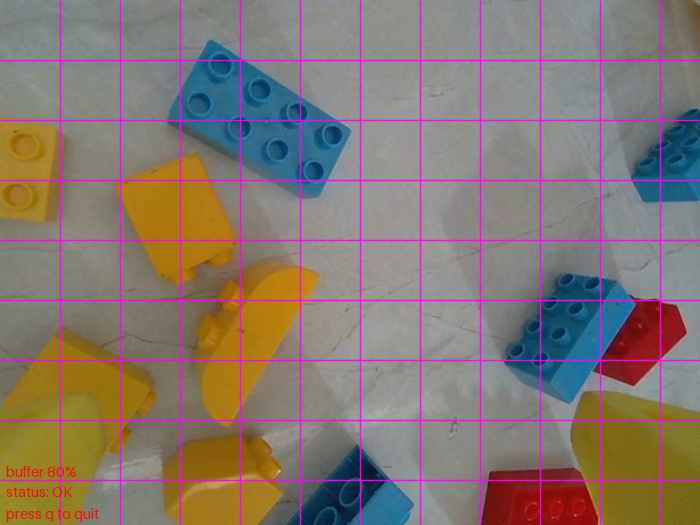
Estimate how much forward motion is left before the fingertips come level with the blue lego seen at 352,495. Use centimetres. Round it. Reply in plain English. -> Depth-wise, along the approach, the blue lego seen at 352,495 lies in front of the fingers by 7 cm.
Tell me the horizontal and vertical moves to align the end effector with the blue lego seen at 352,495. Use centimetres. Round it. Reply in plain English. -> The planar move that aligns the end effector with the blue lego seen at 352,495 is 1 cm to the right and 12 cm down.
